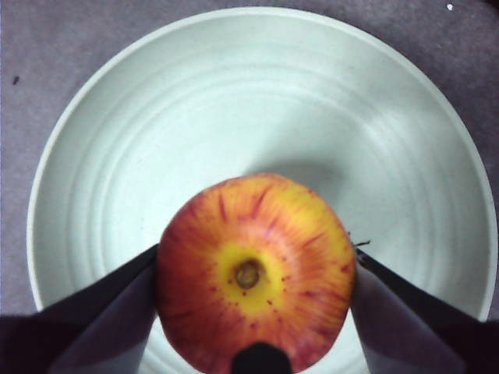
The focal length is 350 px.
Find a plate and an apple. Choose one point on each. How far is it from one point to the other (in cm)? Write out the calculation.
Plate: at (233, 102), depth ≈ 16.9 cm
Apple: at (254, 273), depth ≈ 10.7 cm
Offset across the image ≈ 6.8 cm
Depth offset = 16.9 - 10.7 = 6.2 cm
Distance = √(offset across the image² + depth offset²) = √(6.8² + 6.2²) = 9.2 cm
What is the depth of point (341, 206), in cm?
16.7
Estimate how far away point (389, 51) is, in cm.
14.2
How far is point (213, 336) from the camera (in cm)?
10.3
